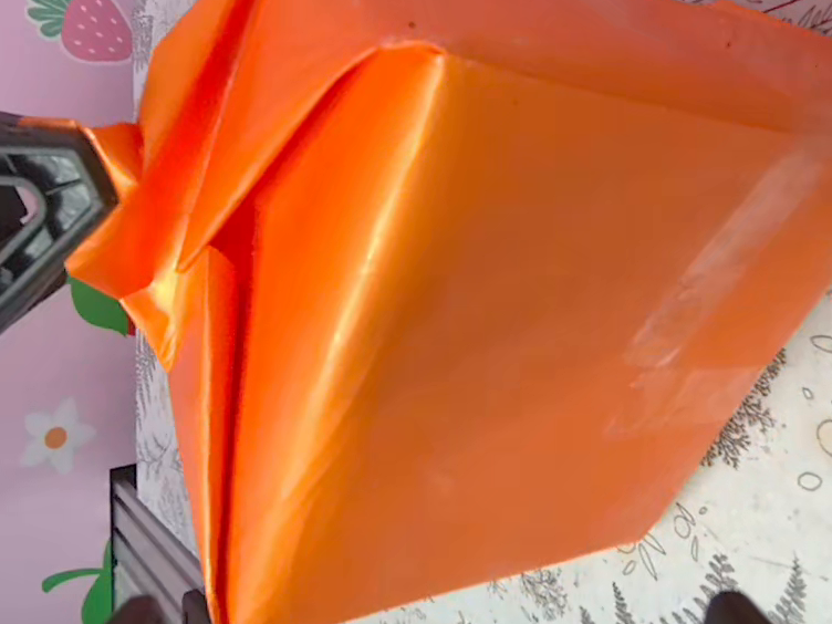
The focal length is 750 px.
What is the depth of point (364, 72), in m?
0.105
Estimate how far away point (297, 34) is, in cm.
11.9
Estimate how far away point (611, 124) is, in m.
0.113
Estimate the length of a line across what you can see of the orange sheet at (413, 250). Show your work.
True size ≈ 16.3 cm
Edge pixels: (153, 60), (698, 459)
Size in the image = sqrt((698 - 153)^2 + (459 - 60)^2) = 675 px
